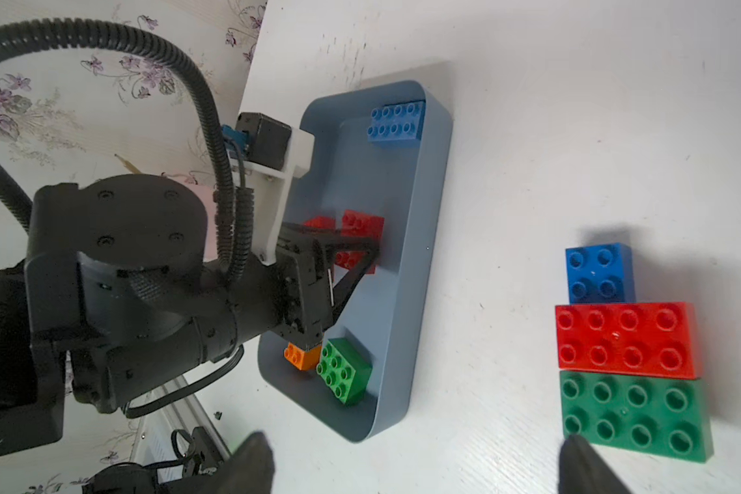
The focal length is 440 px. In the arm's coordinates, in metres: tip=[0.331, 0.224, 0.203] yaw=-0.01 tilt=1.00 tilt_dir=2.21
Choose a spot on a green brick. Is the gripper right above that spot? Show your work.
Green brick: pixel (638, 414)
Spot straight below the gripper: (637, 397)
Error right in the image ≈ -0.002 m
Error up in the image ≈ -0.008 m
Image right, in the arm's axes = (cos(yaw), sin(yaw)) = (cos(-0.01), sin(-0.01)) = (1.000, -0.010)
Image up, in the arm's axes = (-sin(yaw), cos(yaw)) = (0.010, 1.000)
Move = error right * image right + error up * image up = -0.002 * (1.000, -0.010) + (-0.008) * (0.010, 1.000) = (-0.002, -0.008) m
New position = tip + move = (0.331, 0.224) + (-0.002, -0.008) = (0.329, 0.216) m
Distance to move = sqrt((-0.002)^2 + (-0.008)^2) = 0.008 m
Lined up (within 0.02 m)? 0.008 < 0.02, so yes
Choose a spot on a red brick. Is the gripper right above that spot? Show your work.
Red brick: pixel (625, 339)
Spot straight below the gripper: (637, 397)
Error right in the image ≈ -0.004 m
Error up in the image ≈ 0.024 m
Image right, in the arm's axes = (cos(yaw), sin(yaw)) = (cos(-0.01), sin(-0.01)) = (1.000, -0.010)
Image up, in the arm's axes = (-sin(yaw), cos(yaw)) = (0.010, 1.000)
Move = error right * image right + error up * image up = -0.004 * (1.000, -0.010) + 0.024 * (0.010, 1.000) = (-0.004, 0.024) m
New position = tip + move = (0.331, 0.224) + (-0.004, 0.024) = (0.327, 0.248) m
Distance to move = sqrt((-0.004)^2 + 0.024^2) = 0.024 m
Lined up (within 0.02 m)? 0.024 >= 0.02, so no
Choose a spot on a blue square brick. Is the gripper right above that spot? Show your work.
Blue square brick: pixel (599, 271)
Spot straight below the gripper: (637, 397)
Error right in the image ≈ -0.019 m
Error up in the image ≈ 0.059 m
Image right, in the arm's axes = (cos(yaw), sin(yaw)) = (cos(-0.01), sin(-0.01)) = (1.000, -0.010)
Image up, in the arm's axes = (-sin(yaw), cos(yaw)) = (0.010, 1.000)
Move = error right * image right + error up * image up = -0.019 * (1.000, -0.010) + 0.059 * (0.010, 1.000) = (-0.018, 0.059) m
New position = tip + move = (0.331, 0.224) + (-0.018, 0.059) = (0.313, 0.283) m
Distance to move = sqrt((-0.018)^2 + 0.059^2) = 0.062 m
Lined up (within 0.02 m)? 0.062 >= 0.02, so no
